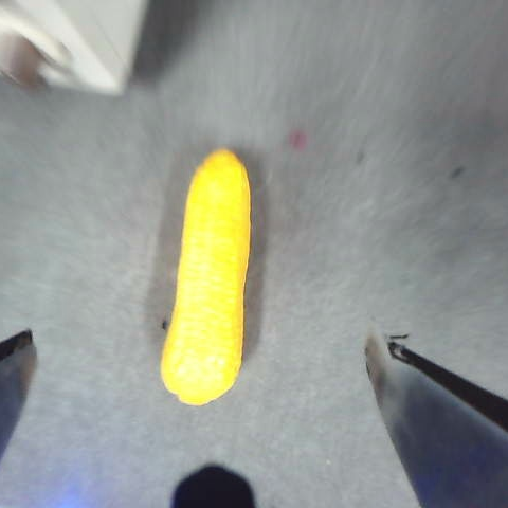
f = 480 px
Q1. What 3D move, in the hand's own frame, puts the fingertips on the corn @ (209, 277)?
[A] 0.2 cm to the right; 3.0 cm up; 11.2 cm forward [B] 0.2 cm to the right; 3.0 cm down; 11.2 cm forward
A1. B

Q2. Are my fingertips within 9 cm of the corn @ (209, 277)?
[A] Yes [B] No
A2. B

